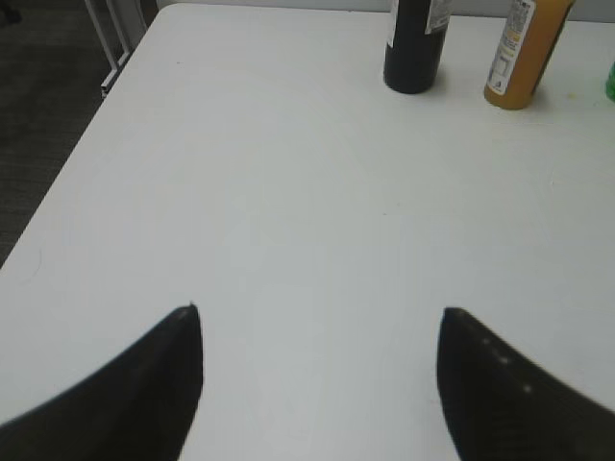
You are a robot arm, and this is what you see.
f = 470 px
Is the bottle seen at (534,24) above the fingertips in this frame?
yes
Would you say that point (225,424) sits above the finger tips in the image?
no
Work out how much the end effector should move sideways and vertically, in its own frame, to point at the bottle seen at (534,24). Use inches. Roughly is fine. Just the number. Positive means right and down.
8, -3
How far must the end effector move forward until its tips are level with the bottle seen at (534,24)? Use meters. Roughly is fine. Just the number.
0.38
